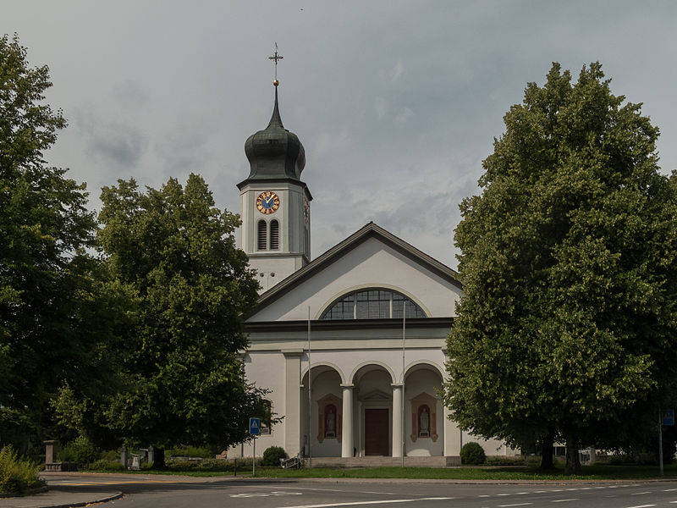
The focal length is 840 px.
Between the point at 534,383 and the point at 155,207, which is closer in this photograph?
the point at 534,383

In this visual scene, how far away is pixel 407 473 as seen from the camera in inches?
1233

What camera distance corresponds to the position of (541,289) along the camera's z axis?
27.9m

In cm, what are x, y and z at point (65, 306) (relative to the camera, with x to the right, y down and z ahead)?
(-700, 133, 2150)

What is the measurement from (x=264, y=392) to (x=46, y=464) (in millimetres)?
9752

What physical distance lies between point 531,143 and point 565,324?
6.85 metres

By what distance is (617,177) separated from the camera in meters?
28.1

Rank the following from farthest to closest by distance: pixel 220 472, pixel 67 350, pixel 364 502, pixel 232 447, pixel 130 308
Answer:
pixel 232 447 > pixel 220 472 > pixel 130 308 > pixel 67 350 > pixel 364 502

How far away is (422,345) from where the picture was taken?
142 ft

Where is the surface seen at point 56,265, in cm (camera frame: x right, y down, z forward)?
(-745, 30, 2212)

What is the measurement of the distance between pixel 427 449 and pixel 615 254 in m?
21.7

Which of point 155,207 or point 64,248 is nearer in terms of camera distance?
point 64,248

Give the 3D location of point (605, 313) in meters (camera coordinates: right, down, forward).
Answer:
(8.59, 1.92, 26.98)

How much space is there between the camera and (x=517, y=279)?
1090 inches

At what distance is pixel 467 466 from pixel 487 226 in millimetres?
15097

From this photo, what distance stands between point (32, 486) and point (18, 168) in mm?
8305

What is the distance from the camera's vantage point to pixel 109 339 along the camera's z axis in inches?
918

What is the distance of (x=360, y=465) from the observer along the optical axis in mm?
40625

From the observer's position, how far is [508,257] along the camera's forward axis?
2750 cm

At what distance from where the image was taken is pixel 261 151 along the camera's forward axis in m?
60.0

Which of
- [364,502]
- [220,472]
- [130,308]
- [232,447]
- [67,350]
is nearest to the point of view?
[364,502]

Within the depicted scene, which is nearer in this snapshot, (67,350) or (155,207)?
(67,350)

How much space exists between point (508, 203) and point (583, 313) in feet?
15.1
